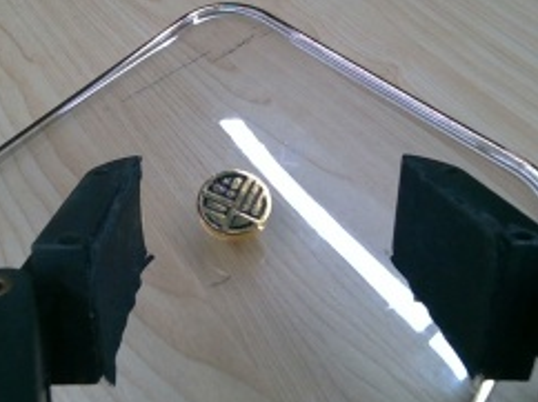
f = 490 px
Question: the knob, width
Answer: about 3.2 centimeters

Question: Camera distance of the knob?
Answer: about 21.3 centimeters

